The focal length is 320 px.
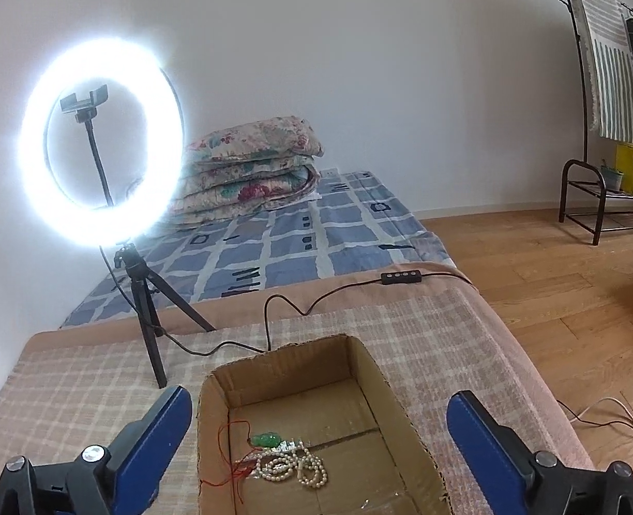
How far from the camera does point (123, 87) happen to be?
10.43 inches

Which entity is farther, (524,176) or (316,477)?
(524,176)

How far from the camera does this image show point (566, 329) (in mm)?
736

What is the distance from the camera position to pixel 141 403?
1.167 feet

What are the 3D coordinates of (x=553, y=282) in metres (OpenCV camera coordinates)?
(0.897, 0.064, 0.961)

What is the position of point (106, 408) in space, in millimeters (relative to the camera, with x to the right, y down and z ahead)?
(-307, 207, 349)

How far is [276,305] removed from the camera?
1.716 feet

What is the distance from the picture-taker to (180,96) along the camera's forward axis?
52.89 inches

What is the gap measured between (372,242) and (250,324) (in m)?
0.374

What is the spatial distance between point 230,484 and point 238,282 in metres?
0.467

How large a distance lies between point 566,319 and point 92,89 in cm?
123.5

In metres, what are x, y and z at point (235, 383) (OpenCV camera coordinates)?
(-0.089, 0.137, 0.322)

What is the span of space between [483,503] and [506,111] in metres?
1.812

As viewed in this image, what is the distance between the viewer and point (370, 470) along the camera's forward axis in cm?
23.6

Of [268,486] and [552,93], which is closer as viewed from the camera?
[268,486]

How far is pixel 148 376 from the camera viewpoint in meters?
0.408

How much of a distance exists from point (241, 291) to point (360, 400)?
386mm

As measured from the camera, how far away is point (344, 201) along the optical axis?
1.099 meters

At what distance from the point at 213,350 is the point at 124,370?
0.541ft

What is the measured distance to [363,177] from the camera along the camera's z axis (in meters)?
1.403

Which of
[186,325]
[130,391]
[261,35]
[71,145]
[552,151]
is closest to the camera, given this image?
[130,391]

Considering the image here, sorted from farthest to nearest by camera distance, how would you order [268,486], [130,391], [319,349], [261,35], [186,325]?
[261,35], [186,325], [130,391], [319,349], [268,486]

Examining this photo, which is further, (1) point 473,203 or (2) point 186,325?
(1) point 473,203
